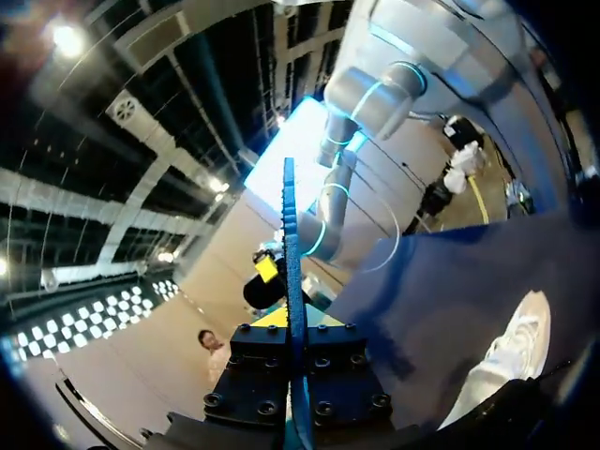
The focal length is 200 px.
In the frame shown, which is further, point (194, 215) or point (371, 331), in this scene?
point (194, 215)

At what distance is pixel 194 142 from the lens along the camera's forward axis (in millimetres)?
4320

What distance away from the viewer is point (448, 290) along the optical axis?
15.28 inches

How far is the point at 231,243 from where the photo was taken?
7.635ft

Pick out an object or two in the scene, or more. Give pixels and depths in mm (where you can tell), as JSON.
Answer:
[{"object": "thin blue blade", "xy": [292, 272]}, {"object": "table", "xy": [441, 291], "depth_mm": 412}]

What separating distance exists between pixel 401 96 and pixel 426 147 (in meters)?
2.49

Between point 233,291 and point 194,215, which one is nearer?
point 233,291

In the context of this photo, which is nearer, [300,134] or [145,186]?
[300,134]

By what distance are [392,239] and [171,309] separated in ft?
8.91

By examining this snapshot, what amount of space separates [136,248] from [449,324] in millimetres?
6801

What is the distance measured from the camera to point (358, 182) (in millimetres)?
2182

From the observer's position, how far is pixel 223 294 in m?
2.37

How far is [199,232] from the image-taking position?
6173 millimetres

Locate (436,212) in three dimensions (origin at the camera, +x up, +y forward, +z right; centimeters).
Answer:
(21.0, 196.1, 166.3)

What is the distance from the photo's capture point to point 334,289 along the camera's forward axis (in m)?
2.29

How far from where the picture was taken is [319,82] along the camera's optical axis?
5187mm

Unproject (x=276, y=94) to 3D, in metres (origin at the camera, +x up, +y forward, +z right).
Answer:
(4.085, 4.942, -0.663)

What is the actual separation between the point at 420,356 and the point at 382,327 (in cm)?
20.3
